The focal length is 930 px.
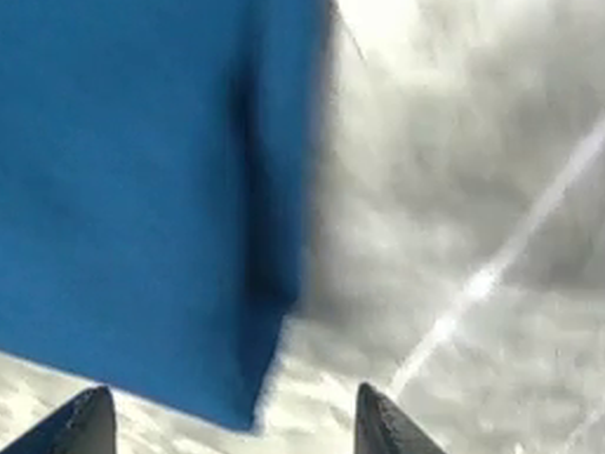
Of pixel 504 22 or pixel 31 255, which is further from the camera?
pixel 31 255

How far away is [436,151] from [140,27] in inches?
2.10

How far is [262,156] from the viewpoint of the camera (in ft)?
0.526

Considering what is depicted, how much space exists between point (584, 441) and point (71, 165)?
11.1 centimetres

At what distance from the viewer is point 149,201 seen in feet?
0.521

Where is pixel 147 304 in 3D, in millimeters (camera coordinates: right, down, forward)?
(-28, 14, 167)

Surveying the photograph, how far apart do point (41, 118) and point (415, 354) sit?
84 mm

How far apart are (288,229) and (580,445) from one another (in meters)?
0.073

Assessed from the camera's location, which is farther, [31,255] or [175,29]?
[31,255]

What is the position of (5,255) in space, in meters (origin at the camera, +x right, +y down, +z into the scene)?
(-0.056, 0.005, 0.173)

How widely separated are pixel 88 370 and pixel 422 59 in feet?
0.282

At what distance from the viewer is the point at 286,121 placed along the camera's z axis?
0.157 metres

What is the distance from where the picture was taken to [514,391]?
0.181 metres

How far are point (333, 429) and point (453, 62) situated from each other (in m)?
0.090

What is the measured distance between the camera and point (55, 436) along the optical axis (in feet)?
0.382

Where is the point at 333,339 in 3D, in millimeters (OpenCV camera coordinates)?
(6, 23, 190)

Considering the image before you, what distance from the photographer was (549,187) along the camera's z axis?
15.6 centimetres

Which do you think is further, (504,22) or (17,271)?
(17,271)

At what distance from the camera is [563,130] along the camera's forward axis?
0.151 metres

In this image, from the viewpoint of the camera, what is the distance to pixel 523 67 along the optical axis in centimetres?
14.7

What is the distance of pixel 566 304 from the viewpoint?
0.167m
